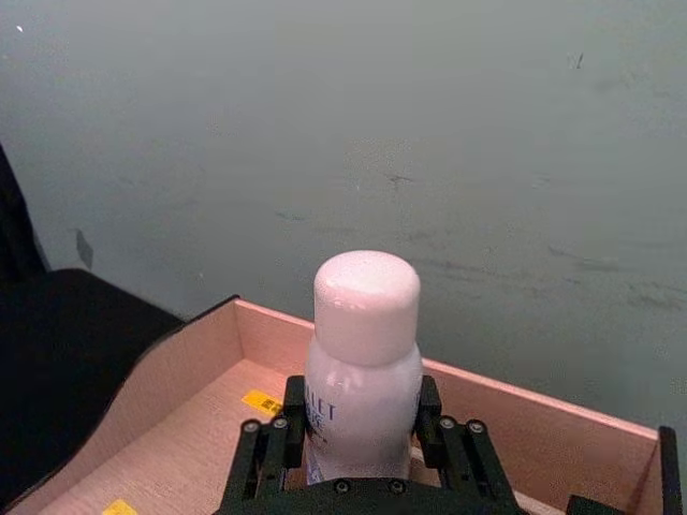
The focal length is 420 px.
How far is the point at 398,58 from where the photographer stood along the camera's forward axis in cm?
26.2

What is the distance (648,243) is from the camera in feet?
0.72

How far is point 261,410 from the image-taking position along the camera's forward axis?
0.29 metres

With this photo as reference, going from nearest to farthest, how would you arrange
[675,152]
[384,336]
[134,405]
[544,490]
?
[384,336], [675,152], [544,490], [134,405]

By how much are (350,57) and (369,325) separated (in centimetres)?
22.1

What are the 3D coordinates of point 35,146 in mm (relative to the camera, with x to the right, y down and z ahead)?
(-489, -179, 671)

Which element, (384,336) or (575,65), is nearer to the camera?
(384,336)

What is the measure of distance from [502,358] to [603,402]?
0.07 m

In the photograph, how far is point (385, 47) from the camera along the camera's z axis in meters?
0.26

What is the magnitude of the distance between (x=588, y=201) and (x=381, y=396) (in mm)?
173

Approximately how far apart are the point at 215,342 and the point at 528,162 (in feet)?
0.81

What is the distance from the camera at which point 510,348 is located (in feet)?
0.96

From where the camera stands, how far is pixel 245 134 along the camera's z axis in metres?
0.37

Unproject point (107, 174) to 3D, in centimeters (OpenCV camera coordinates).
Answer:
(-31.0, -11.1, 55.9)

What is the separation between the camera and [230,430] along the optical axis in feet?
0.90

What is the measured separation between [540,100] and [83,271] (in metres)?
0.77

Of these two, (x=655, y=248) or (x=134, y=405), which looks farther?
(x=134, y=405)

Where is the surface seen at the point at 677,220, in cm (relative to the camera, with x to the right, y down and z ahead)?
(16.8, -1.9, 20.8)

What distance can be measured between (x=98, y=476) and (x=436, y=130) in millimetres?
293

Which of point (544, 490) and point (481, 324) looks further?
point (481, 324)

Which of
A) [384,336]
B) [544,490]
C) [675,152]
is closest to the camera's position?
[384,336]

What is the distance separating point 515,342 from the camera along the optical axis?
288 mm

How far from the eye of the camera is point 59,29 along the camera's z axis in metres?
0.49
